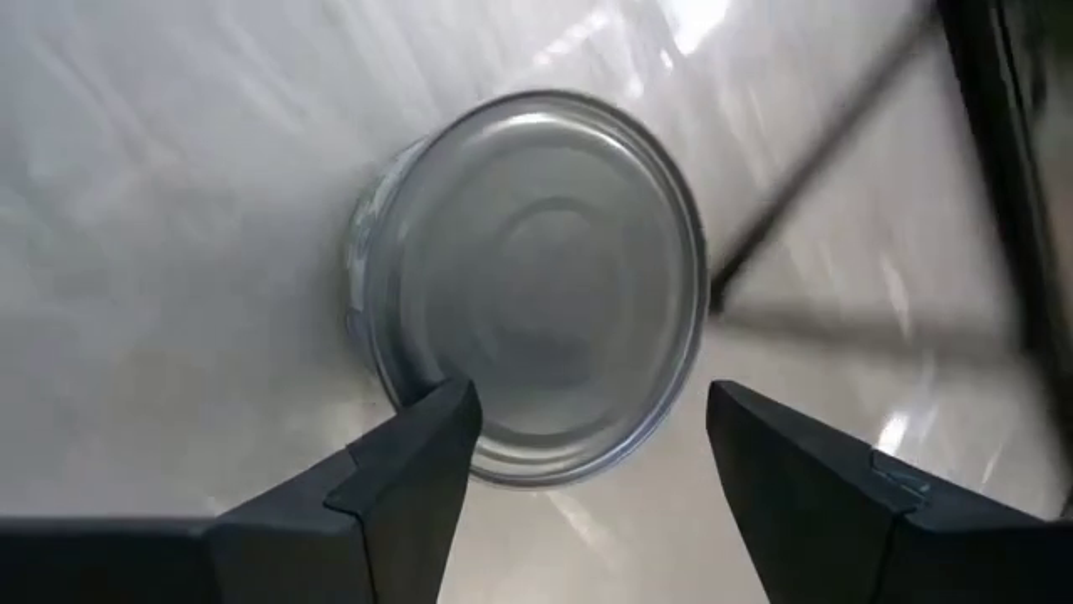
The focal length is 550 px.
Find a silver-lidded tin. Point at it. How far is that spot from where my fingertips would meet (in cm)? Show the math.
Where the fingertips would meet: at (591, 403), depth ~ 11.0 cm
Silver-lidded tin: at (537, 311), depth ~ 11.1 cm
Forward = object depth - fingertip depth = 11.1 - 11.0 = 0.1 cm
Right of the fingertips ~ -1.1 cm
Down from the fingertips ~ -1.8 cm
Total distance = sqrt(forward**2 + right**2 + down**2) = sqrt(0.1**2 + (-1.1)**2 + (-1.8)**2) = 2.1 cm
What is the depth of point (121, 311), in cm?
11.2
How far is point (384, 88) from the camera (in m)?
0.131
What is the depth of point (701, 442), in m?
0.192
